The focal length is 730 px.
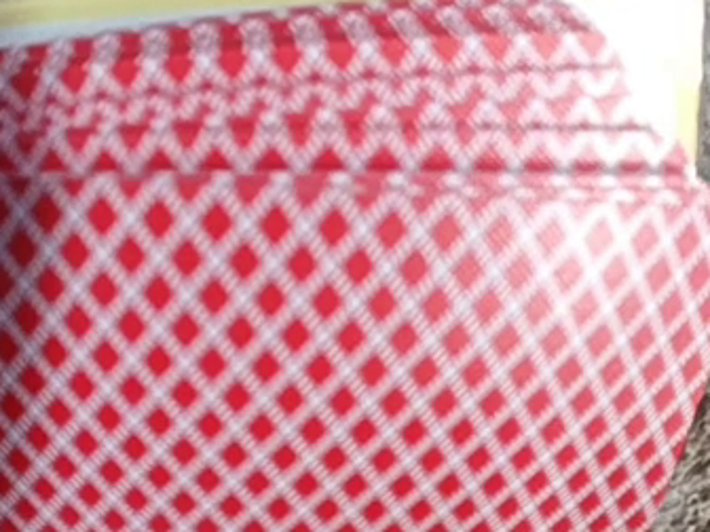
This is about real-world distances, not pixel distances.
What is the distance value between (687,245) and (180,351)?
1.53 inches

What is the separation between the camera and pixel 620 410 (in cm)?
5.7

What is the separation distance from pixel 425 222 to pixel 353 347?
0.010 metres

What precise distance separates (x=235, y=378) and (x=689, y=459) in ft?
0.290

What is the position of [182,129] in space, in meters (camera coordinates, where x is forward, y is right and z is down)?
(0.048, -0.012, -0.009)

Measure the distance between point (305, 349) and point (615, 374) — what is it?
0.025 metres

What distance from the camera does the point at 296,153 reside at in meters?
0.048

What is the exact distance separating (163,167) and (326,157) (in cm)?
1.1

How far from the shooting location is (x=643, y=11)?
0.202 feet

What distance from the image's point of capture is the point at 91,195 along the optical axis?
0.046m

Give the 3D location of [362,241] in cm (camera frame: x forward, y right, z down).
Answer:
(4.9, 0.0, -0.2)

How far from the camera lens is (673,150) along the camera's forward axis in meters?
0.052

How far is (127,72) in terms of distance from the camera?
0.049 meters

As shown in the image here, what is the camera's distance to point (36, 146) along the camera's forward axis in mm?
46

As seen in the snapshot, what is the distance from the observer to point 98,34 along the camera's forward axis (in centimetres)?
5.4

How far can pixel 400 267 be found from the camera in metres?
0.050

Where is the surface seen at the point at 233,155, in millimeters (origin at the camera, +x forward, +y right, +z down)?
(48, -8, -7)
